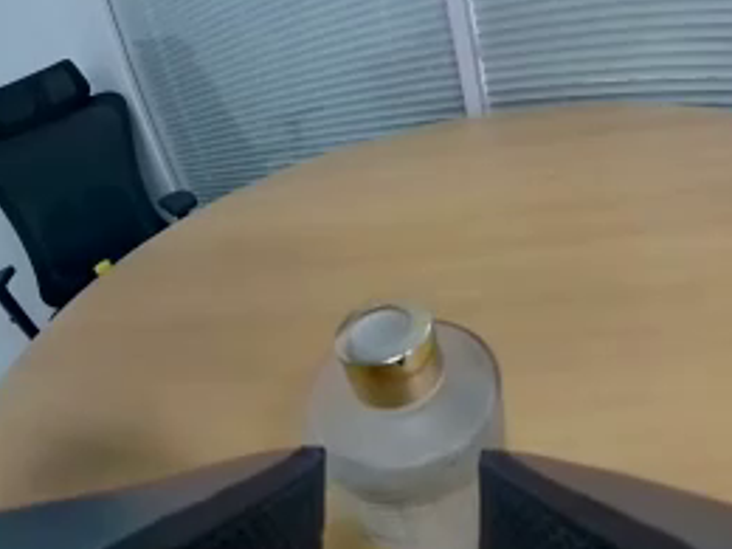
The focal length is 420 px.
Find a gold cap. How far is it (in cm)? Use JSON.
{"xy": [387, 353], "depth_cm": 11.7}
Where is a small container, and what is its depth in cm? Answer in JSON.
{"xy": [406, 404], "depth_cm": 12.0}
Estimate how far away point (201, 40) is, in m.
1.026
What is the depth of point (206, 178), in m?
1.312
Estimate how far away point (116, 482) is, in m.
0.201
